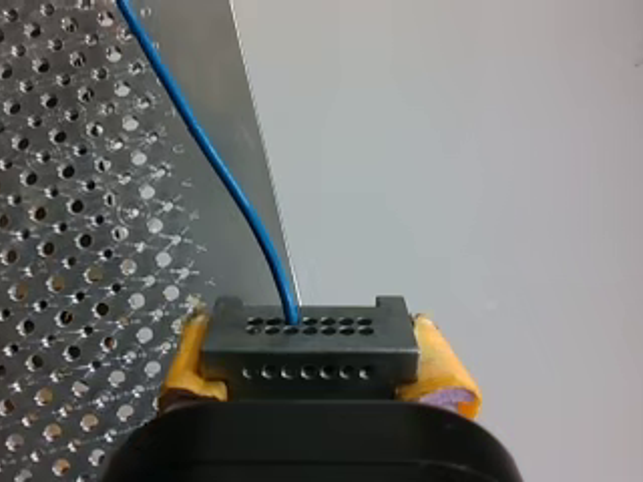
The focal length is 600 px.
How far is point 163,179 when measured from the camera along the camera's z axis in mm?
347

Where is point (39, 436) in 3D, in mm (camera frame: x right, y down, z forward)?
(-155, 108, 326)

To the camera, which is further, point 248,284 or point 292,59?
point 292,59

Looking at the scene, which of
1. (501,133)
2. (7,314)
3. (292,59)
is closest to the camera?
(7,314)

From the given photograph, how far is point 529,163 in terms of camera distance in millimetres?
417

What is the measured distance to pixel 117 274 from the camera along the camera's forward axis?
13.34 inches

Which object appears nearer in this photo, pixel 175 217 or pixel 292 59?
pixel 175 217

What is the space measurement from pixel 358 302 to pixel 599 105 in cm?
21.9

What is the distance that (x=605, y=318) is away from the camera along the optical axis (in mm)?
429

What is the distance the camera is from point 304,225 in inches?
14.78

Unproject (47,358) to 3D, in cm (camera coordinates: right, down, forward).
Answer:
(-15.2, 6.5, 32.9)

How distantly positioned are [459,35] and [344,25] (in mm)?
78

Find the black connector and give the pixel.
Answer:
[310, 348]

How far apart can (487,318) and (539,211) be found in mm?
81

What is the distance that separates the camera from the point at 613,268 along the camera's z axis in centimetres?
43.1

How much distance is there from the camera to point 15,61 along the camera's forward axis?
0.333 meters

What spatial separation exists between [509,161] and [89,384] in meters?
0.299

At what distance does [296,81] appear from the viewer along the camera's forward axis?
37.8 centimetres
